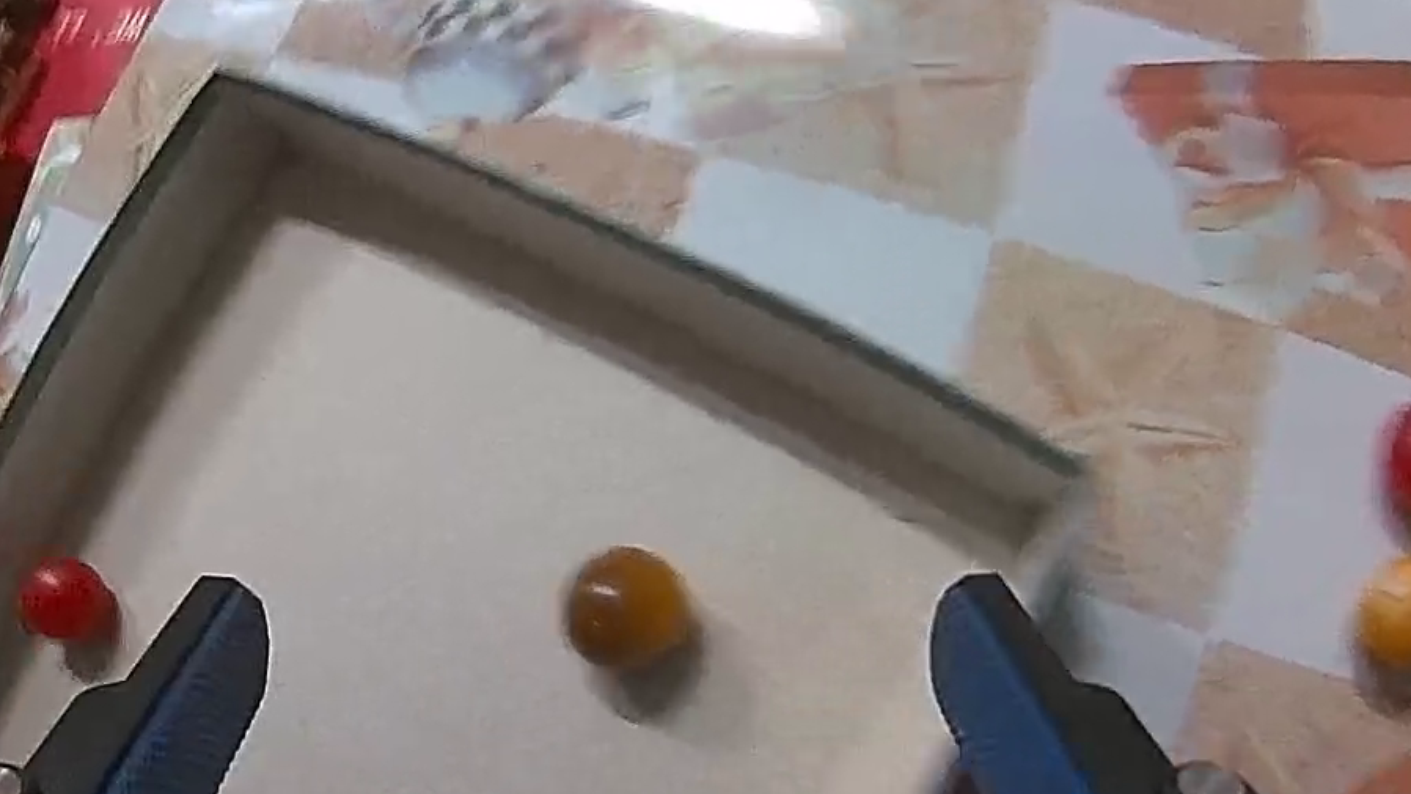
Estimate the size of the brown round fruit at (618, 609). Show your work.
Actual span: about 2.2 cm
Edge pixels: (566, 627), (684, 588)
Span in the image = sqrt((684 - 566)^2 + (627 - 588)^2) = 124 px
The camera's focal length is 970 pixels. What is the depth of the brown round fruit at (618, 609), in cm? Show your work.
Distance = focal length * actual span / span in the image = 970 * 2.2 / 124 = 17.2 cm
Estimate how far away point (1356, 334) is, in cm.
15.4
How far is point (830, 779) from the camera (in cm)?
15.9
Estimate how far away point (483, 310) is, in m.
0.21
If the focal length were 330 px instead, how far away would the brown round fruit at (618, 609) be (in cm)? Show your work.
Distance = focal length * actual span / span in the image = 330 * 2.2 / 124 = 5.9 cm
